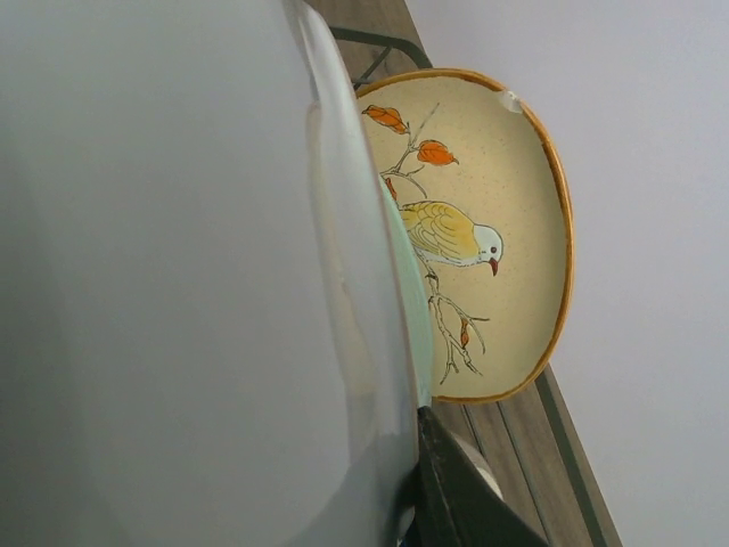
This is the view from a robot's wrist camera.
<question>How long would a straight line from the spot at pixel column 663, row 137 to the spot at pixel column 513, row 120 be?
1) 0.137 meters
2) 0.500 meters
3) 0.072 meters
4) 0.261 meters</question>
<answer>4</answer>
<question>quick check: the spot at pixel column 663, row 137 or the spot at pixel column 538, row 397 closer to cam?
1) the spot at pixel column 663, row 137
2) the spot at pixel column 538, row 397</question>
<answer>1</answer>
<question>Please determine how far apart the spot at pixel column 706, row 154 and the spot at pixel column 666, row 340 are.
1) 0.174 meters
2) 0.255 meters
3) 0.119 meters
4) 0.373 meters</question>
<answer>1</answer>
<question>Which of the two, the spot at pixel column 424, row 254 or the spot at pixel column 706, row 154, is further from the camera?
1) the spot at pixel column 424, row 254
2) the spot at pixel column 706, row 154</question>
<answer>2</answer>
<question>Tell which is farther away: the spot at pixel column 513, row 120 or the spot at pixel column 666, row 340.
1) the spot at pixel column 513, row 120
2) the spot at pixel column 666, row 340</question>
<answer>2</answer>
<question>What's the camera depth reading for the spot at pixel column 633, row 233?
1) 0.419 meters
2) 0.256 meters
3) 0.157 meters</question>
<answer>1</answer>
